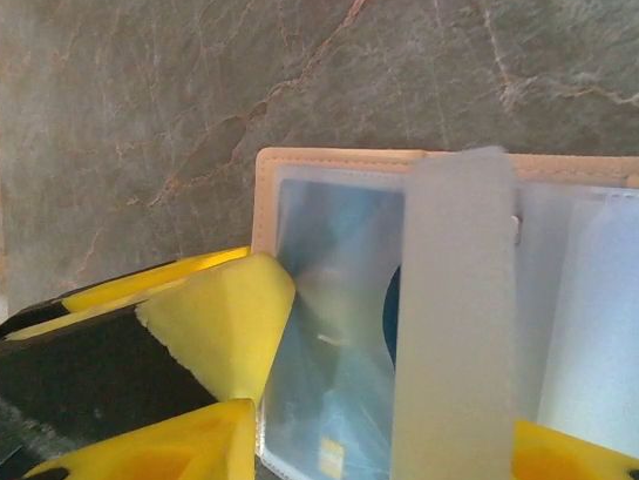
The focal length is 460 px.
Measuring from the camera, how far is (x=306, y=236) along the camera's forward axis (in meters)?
0.138

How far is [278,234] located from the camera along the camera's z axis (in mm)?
149

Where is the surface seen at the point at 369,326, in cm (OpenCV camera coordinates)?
(1.3, 2.3, 12.1)

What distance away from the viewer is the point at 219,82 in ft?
0.570

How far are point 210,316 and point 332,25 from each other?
0.088 metres

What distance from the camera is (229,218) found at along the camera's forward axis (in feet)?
0.572

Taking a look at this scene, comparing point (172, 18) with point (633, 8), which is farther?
point (172, 18)

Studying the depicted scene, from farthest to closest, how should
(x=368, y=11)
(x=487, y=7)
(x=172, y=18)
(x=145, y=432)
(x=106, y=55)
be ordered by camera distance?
(x=106, y=55) > (x=172, y=18) > (x=368, y=11) > (x=487, y=7) > (x=145, y=432)

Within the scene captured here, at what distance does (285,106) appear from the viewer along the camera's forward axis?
14.8 centimetres

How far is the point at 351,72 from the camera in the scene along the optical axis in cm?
12.8

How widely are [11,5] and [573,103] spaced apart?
0.436m

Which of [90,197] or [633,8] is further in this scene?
[90,197]

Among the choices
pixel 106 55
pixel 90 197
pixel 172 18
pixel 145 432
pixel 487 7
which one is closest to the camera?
pixel 145 432

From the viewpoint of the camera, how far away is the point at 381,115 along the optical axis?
0.398ft

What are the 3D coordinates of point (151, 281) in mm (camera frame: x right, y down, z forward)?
(-51, 13, 143)

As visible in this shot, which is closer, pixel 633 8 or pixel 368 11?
pixel 633 8

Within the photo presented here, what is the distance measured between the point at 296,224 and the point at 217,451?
3.19 inches

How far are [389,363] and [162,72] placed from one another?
0.534 feet

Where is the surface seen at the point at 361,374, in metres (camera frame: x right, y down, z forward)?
(0.012, 0.037, 0.124)

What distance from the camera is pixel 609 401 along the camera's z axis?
79 mm

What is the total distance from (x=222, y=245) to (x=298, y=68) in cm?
7.3

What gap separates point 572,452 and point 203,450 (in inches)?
2.21

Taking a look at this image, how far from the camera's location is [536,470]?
0.068 metres
